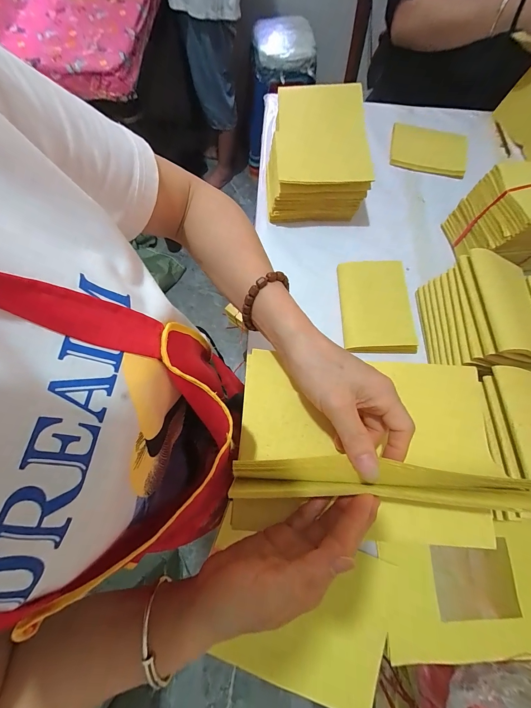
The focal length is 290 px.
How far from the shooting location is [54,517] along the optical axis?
5.37 inches

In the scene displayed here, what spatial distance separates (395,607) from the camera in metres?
0.363

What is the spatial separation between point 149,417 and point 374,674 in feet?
1.321

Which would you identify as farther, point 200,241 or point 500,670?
point 500,670

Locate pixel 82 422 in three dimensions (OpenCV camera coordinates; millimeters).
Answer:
(-97, 36, 152)

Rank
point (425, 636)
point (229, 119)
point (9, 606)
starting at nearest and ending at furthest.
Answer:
point (9, 606) → point (425, 636) → point (229, 119)

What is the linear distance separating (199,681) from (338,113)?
1712mm

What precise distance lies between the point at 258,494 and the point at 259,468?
19mm

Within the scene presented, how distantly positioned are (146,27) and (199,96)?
0.473 m

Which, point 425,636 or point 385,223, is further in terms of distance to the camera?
point 385,223

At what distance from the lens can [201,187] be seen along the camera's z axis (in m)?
0.279

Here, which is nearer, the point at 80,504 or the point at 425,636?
the point at 80,504

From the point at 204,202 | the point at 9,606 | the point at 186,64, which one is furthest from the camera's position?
the point at 186,64

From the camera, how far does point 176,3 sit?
1.031 meters

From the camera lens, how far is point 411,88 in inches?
31.77

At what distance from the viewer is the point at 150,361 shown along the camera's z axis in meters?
0.177

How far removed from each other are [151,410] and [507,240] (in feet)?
1.821

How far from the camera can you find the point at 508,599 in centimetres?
36.6

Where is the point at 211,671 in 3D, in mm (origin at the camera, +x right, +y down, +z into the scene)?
(-195, 1147, 1034)

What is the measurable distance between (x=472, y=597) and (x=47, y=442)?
514mm

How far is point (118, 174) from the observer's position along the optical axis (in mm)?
207

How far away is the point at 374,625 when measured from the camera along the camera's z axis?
0.351m

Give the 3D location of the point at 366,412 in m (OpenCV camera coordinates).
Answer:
(0.082, 0.048, 0.234)
